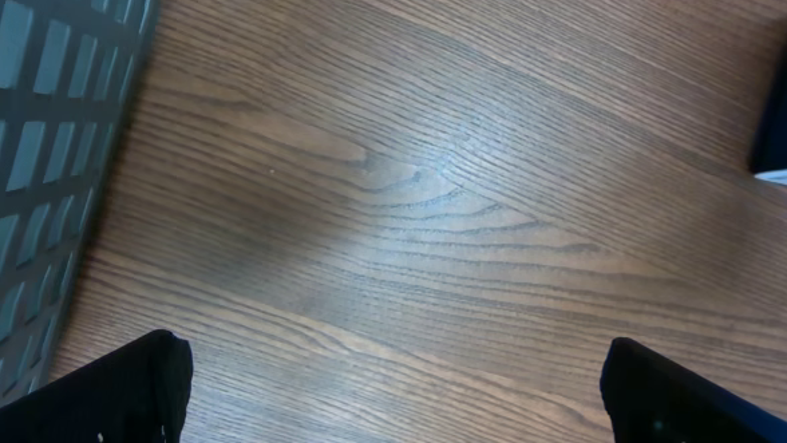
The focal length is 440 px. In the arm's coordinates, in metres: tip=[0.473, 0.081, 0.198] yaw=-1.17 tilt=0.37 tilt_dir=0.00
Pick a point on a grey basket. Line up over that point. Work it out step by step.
Grey basket: at (59, 15)
Spot straight below the gripper: (345, 218)
Error right in the picture ≈ -0.103 m
Error up in the picture ≈ 0.089 m
Picture right, in the arm's axes = (cos(yaw), sin(yaw)) = (cos(-1.17), sin(-1.17)) = (0.390, -0.921)
Picture up, in the arm's axes = (-sin(yaw), cos(yaw)) = (0.921, 0.390)
Move = error right × picture right + error up × picture up = -0.103 × (0.390, -0.921) + 0.089 × (0.921, 0.390) = (0.042, 0.130) m
Goal = tip + move = (0.473, 0.081) + (0.042, 0.130) = (0.515, 0.211) m
Length of the move = √(0.042² + 0.130²) = 0.137 m
Lined up to begin with (within 0.02 m)? 0.137 ≥ 0.02, so no
